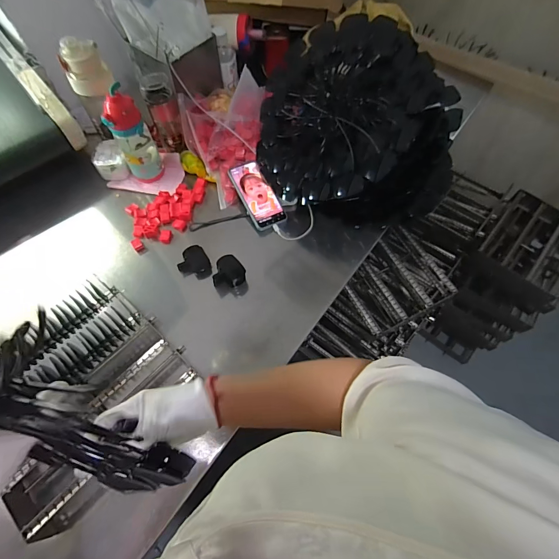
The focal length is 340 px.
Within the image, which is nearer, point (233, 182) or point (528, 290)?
point (233, 182)

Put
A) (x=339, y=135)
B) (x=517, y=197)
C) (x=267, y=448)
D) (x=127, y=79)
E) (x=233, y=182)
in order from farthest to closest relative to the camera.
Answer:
(x=517, y=197) > (x=127, y=79) > (x=233, y=182) > (x=339, y=135) > (x=267, y=448)

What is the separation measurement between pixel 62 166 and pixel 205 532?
1.00m

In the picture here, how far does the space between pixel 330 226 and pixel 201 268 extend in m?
0.31

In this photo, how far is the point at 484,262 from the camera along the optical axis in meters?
1.12

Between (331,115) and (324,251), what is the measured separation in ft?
0.98

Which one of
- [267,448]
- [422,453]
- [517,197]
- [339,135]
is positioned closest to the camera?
[422,453]

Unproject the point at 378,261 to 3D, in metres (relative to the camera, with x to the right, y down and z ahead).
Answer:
(0.281, -0.050, 0.967)

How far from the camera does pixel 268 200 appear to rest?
769 millimetres

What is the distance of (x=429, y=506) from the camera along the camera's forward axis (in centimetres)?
19.5

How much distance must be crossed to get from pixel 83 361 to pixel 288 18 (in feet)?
3.20

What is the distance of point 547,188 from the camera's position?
1135 millimetres

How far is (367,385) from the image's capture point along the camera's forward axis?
37.1 centimetres

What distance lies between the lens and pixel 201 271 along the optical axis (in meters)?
0.73

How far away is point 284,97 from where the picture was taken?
782 millimetres

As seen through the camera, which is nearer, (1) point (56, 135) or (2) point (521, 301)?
(1) point (56, 135)

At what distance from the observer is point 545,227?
3.838 ft

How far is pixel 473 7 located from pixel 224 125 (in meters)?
1.32

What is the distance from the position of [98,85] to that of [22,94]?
177mm

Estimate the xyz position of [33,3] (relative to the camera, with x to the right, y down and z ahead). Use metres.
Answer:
(-0.563, -0.633, 0.784)

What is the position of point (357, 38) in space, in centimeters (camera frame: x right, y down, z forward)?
(16.1, -49.2, 70.0)

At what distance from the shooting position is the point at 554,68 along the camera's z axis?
4.194 feet

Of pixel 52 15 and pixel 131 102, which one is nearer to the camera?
pixel 131 102
